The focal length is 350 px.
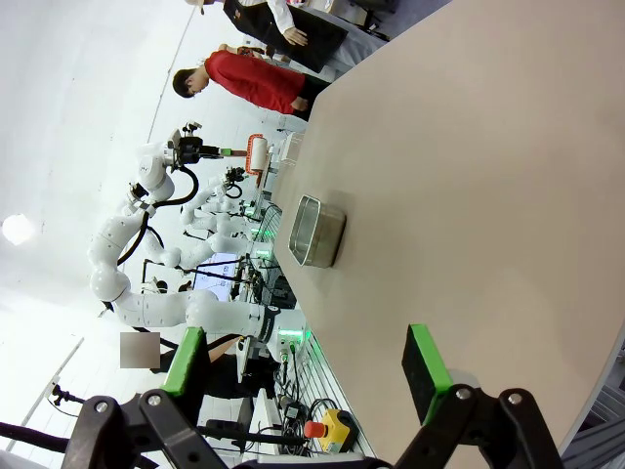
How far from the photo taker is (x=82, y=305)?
13.362 feet

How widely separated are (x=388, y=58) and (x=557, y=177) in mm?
499

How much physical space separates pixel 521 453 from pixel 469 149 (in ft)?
1.092

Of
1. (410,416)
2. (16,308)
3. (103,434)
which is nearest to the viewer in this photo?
(103,434)

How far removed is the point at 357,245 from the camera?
0.567m

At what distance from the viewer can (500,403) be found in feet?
0.280

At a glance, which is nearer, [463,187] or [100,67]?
[463,187]

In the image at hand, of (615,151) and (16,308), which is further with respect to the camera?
(16,308)

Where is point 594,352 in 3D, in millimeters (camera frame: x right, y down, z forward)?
(176, 70, 166)

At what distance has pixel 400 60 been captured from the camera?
562mm

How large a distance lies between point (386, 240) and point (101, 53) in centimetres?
468.4

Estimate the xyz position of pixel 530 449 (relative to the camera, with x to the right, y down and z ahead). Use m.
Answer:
(0.054, 0.053, 0.066)

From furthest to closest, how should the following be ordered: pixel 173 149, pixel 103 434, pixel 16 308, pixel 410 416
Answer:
pixel 16 308, pixel 173 149, pixel 410 416, pixel 103 434

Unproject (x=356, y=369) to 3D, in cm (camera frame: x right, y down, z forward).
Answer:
(5.7, 17.8, 46.2)

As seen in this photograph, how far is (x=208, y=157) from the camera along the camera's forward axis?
112.5 centimetres

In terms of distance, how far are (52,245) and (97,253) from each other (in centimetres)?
405.9

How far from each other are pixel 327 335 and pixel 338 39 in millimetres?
1738

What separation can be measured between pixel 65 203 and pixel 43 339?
1.755m

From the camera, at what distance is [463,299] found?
306 millimetres

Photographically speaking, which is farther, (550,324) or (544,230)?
(544,230)

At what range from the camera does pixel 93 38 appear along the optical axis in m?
3.336

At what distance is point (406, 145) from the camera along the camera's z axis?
0.483 meters

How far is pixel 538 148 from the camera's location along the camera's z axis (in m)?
0.249
